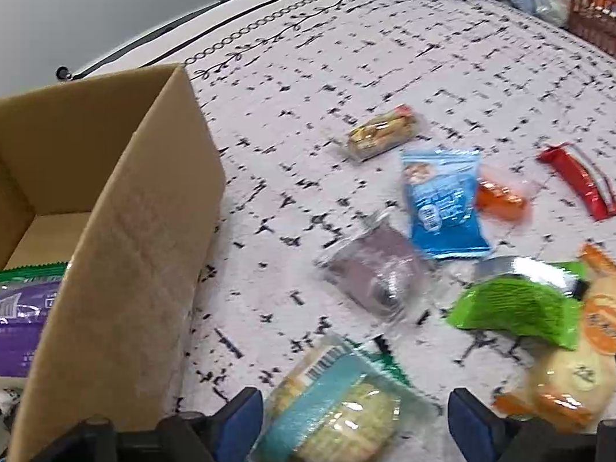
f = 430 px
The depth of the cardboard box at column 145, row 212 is 0.13 m.
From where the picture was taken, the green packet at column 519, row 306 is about 0.17 m away.
